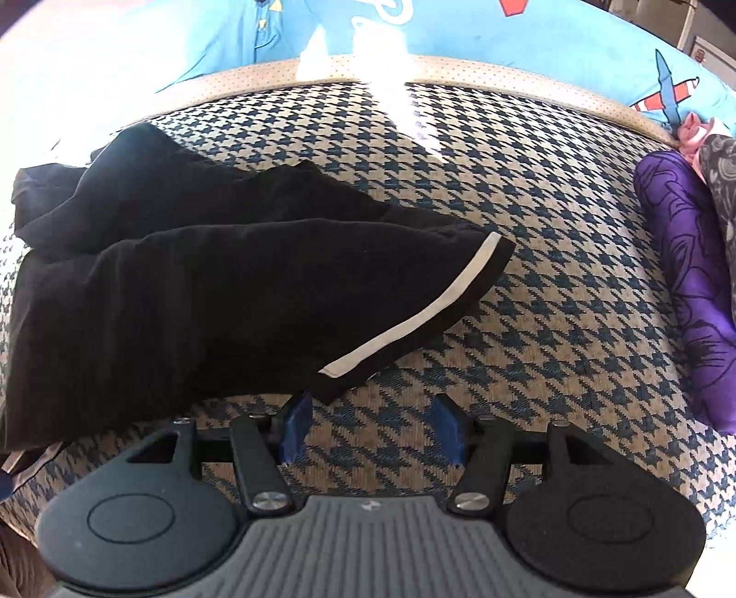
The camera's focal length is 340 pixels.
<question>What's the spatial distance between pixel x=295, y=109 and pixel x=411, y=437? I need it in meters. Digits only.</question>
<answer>0.328</answer>
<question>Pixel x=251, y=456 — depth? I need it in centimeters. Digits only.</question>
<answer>7.3</answer>
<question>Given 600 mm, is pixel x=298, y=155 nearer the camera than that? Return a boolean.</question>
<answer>True</answer>
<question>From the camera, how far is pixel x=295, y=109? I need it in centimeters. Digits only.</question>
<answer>30.6</answer>
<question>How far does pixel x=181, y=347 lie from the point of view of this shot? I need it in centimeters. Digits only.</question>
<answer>15.2</answer>
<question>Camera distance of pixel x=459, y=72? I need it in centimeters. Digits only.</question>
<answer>32.3</answer>
